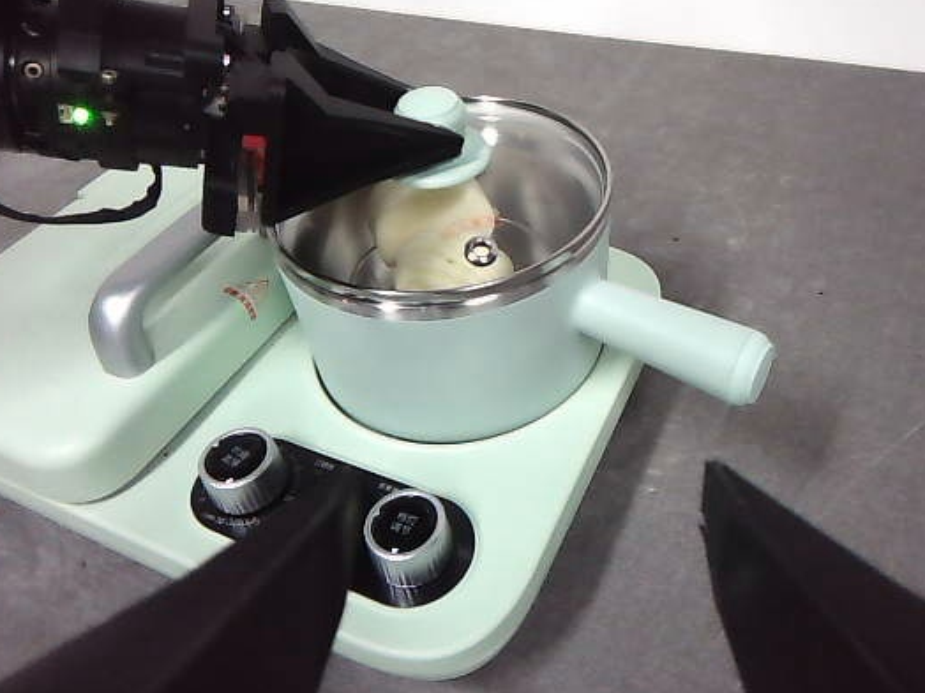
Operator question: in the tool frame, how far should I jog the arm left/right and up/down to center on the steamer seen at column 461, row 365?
Left by 2.8 cm / down by 7.4 cm
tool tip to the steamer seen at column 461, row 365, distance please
About 21.2 cm
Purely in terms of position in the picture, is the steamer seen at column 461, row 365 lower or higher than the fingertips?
Higher
